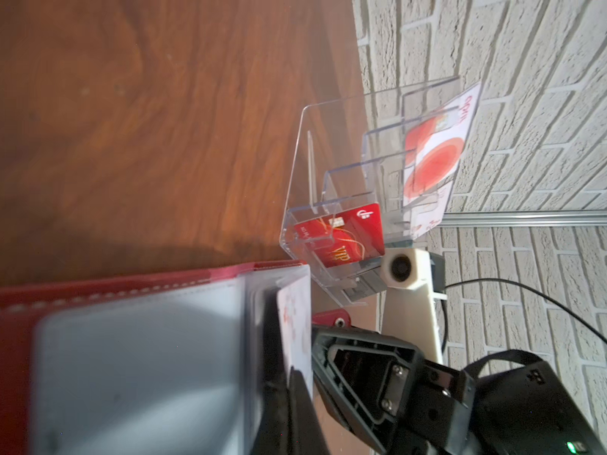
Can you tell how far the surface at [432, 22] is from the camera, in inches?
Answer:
16.1 in
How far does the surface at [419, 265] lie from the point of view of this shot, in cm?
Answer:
20.2 cm
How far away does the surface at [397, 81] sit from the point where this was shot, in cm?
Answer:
49.5 cm
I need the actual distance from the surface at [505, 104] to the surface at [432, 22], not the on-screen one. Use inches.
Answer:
9.1 in
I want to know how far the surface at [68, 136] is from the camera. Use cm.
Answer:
5.3 cm
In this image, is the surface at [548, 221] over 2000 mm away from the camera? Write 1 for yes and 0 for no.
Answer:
0
